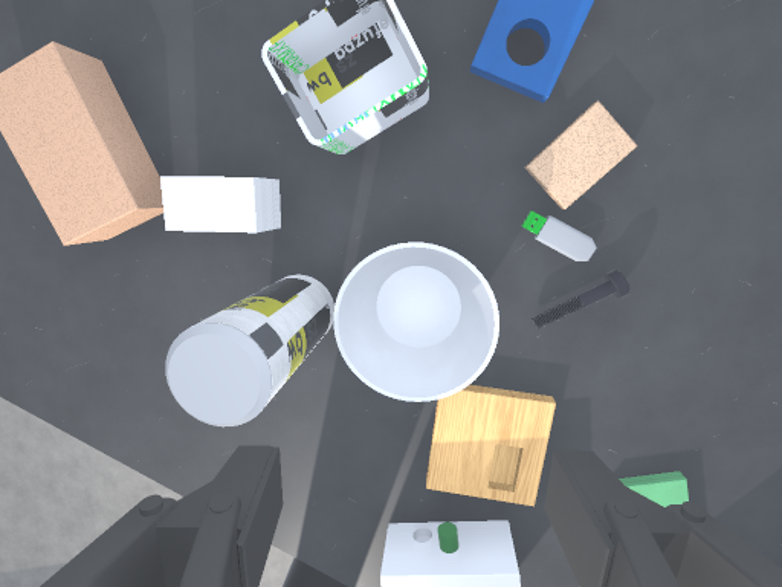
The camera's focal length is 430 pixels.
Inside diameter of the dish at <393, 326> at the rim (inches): 3.9
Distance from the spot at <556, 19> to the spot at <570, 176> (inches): 3.6
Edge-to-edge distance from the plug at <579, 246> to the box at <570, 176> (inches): 0.3
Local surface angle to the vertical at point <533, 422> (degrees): 90
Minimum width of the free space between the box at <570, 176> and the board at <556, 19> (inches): 0.9
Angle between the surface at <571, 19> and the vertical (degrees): 90
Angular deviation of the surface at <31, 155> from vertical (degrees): 90
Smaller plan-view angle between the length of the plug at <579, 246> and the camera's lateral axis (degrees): 28
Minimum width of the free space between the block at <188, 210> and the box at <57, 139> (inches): 0.8
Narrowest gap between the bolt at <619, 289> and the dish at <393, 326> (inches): 1.5
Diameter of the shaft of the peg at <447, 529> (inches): 0.6
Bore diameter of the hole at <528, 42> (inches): 1.0
